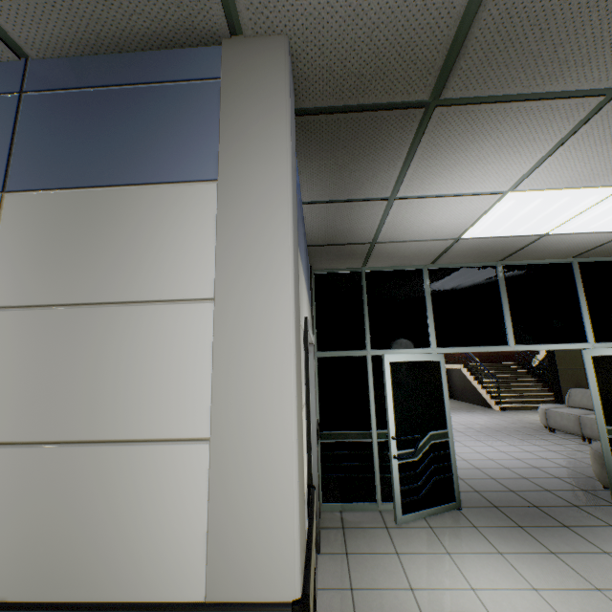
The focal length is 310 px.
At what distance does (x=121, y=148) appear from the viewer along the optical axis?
131 centimetres

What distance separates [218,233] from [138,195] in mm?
403

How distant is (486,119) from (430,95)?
435mm

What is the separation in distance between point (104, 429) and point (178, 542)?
0.46 metres

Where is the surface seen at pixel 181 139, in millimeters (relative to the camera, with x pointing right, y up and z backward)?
(-532, 711, -1305)

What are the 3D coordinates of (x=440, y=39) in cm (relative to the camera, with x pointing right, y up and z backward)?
(61, 121, -139)

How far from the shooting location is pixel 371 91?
5.40ft

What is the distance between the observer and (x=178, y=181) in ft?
4.16

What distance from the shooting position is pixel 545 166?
91.9 inches

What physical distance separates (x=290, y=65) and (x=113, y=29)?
2.50 feet

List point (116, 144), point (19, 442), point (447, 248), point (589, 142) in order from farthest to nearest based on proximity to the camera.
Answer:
1. point (447, 248)
2. point (589, 142)
3. point (116, 144)
4. point (19, 442)

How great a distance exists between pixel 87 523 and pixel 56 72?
189 centimetres

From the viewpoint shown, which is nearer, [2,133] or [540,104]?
[2,133]

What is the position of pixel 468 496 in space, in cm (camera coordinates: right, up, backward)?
(227, -267, -429)

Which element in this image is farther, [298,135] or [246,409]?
[298,135]

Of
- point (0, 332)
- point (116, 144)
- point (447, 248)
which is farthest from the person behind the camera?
point (447, 248)

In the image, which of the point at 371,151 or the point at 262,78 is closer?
the point at 262,78

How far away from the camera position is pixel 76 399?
111 centimetres

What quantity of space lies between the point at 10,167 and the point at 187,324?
3.55 feet

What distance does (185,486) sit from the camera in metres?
1.04

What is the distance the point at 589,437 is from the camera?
671 cm

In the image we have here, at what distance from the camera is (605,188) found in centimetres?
266

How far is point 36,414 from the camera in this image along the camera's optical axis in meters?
1.11
